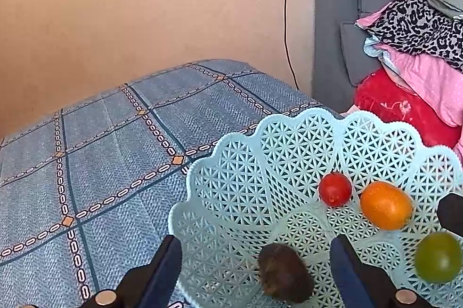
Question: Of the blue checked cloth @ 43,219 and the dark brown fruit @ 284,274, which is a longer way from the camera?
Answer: The blue checked cloth

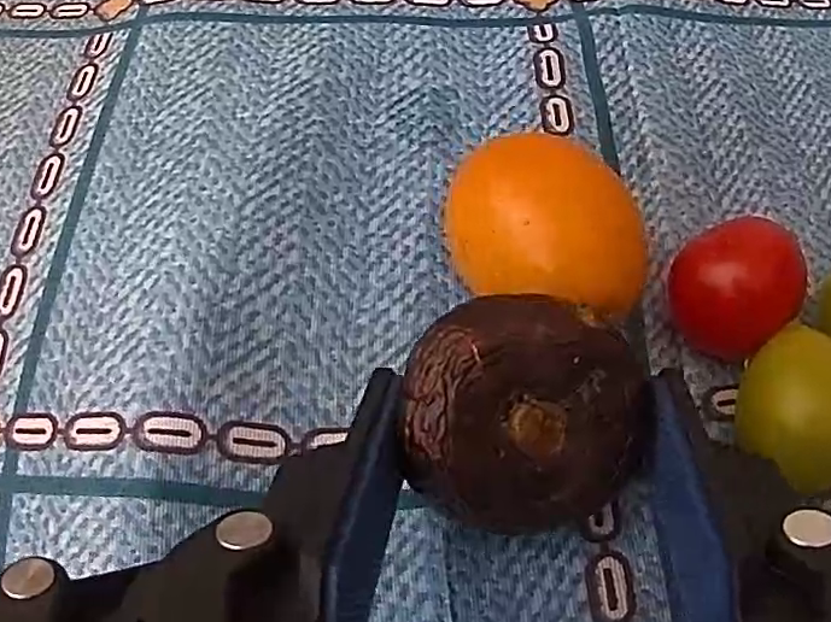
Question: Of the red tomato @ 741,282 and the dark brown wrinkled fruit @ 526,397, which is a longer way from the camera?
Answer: The red tomato

